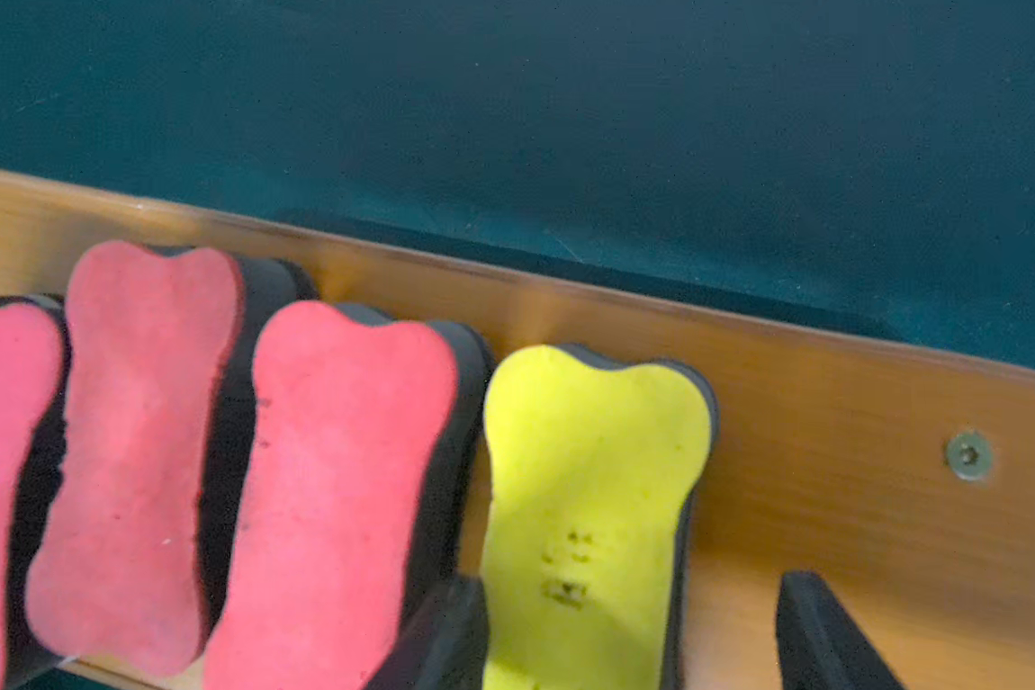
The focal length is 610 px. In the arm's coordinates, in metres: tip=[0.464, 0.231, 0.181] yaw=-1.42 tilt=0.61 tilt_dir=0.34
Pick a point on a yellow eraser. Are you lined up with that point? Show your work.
Yellow eraser: at (586, 496)
Going straight down, the gripper lands at: (642, 623)
Gap right in the picture ≈ -0.009 m
Gap up in the picture ≈ 0.018 m
Picture right, in the arm's axes = (cos(yaw), sin(yaw)) = (cos(-1.42), sin(-1.42)) = (0.150, -0.989)
Picture up, in the arm's axes = (-sin(yaw), cos(yaw)) = (0.989, 0.150)
Move = gap right × picture right + gap up × picture up = -0.009 × (0.150, -0.989) + 0.018 × (0.989, 0.150) = (0.016, 0.012) m
Goal = tip + move = (0.464, 0.231) + (0.016, 0.012) = (0.480, 0.243) m
Distance to move = √(0.016² + 0.012²) = 0.02000 m
Lined up (within 0.02 m)? 0.02000 ≥ 0.02, so no
